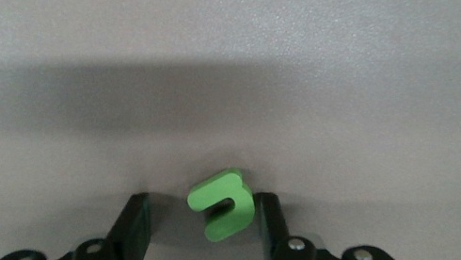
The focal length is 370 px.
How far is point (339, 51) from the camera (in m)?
0.148
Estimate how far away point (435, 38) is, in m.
0.147
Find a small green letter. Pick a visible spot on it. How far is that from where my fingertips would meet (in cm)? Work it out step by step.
Where the fingertips would meet: at (203, 211), depth ~ 16.4 cm
Small green letter: at (224, 186), depth ~ 14.5 cm
Ahead = object depth - fingertip depth = 14.5 - 16.4 = -1.9 cm
Right of the fingertips ~ 0.9 cm
Down from the fingertips ~ -1.7 cm
Straight-line distance = sqrt(ahead**2 + right**2 + down**2) = sqrt((-1.9)**2 + 0.9**2 + (-1.7)**2) = 2.7 cm
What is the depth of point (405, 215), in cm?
15.2
